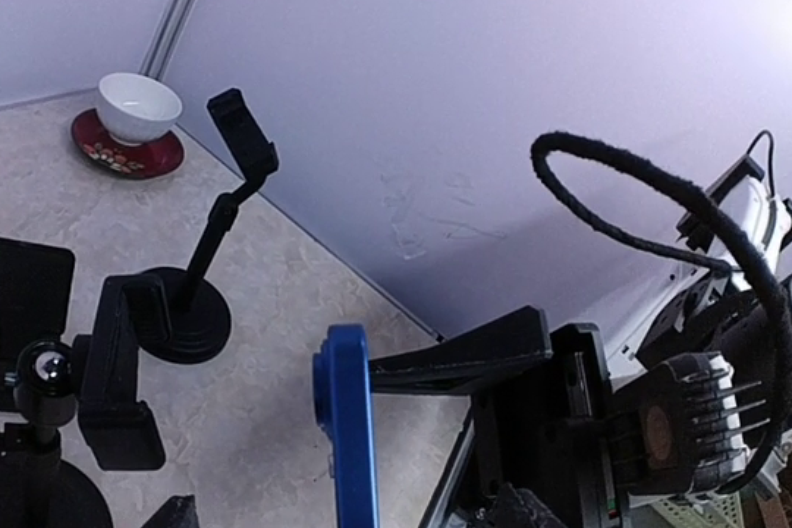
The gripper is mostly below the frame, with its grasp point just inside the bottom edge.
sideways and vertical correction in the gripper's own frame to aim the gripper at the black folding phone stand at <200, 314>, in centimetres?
left 14 centimetres and down 18 centimetres

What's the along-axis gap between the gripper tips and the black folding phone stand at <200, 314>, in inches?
14 inches

